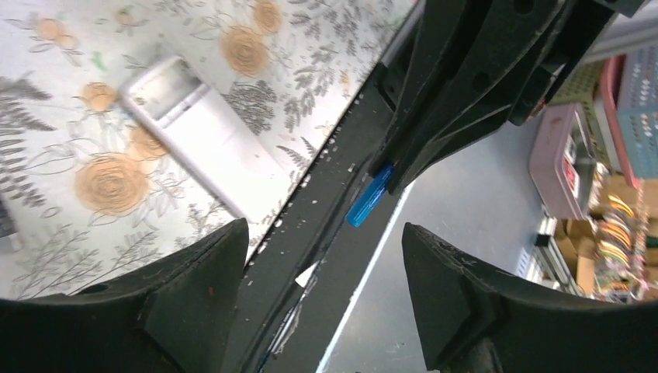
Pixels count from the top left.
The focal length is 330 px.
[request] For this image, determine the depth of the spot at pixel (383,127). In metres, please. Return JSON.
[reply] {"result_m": 0.385}
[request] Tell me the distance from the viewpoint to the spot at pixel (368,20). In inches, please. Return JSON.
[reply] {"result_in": 14.7}
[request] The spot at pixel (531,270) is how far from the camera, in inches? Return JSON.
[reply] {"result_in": 25.7}
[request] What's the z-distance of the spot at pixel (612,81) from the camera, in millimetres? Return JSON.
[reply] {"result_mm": 644}
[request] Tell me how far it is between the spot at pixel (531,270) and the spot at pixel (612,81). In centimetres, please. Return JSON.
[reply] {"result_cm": 40.1}
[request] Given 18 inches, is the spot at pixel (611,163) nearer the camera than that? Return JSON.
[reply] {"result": false}
